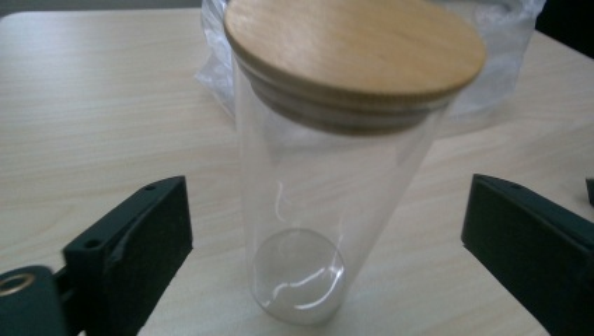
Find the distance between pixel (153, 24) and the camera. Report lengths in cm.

About 42.2 cm from the camera.

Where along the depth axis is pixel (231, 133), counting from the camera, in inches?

11.3 in or so.

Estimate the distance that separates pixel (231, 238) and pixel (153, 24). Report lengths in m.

About 0.360 m.

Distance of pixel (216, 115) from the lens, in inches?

Maybe 11.9 in.

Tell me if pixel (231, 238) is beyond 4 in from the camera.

yes

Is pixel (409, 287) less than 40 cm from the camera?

yes

